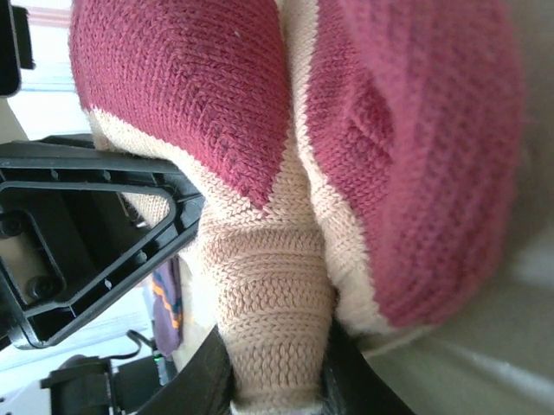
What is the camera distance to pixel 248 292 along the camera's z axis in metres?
0.07

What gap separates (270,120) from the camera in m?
0.07

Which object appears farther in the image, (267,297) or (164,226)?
(164,226)

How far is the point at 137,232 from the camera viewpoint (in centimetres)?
12.9

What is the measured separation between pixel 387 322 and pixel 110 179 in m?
0.08

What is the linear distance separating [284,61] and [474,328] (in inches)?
2.54

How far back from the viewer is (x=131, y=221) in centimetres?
12.8

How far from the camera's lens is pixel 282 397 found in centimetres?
6.4

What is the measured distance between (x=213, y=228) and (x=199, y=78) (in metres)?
0.03

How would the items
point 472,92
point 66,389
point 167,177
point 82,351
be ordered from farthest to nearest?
point 82,351 → point 66,389 → point 167,177 → point 472,92

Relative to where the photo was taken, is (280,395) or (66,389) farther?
(66,389)

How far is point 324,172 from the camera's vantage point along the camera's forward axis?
0.07 m

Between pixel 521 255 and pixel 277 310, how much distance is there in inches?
1.66

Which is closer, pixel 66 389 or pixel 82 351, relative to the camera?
pixel 66 389

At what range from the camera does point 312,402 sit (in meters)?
0.07

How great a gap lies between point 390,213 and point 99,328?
0.84 metres

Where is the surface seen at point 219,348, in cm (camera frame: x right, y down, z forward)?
(-1.1, 2.9, 6.8)

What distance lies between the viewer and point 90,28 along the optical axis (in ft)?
0.25

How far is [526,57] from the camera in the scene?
4.8 cm

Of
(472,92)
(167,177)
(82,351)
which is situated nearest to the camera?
(472,92)

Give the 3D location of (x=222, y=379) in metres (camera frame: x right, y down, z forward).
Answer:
(-0.009, 0.031, 0.061)

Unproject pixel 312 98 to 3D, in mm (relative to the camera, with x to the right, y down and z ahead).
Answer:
(7, -21, 67)
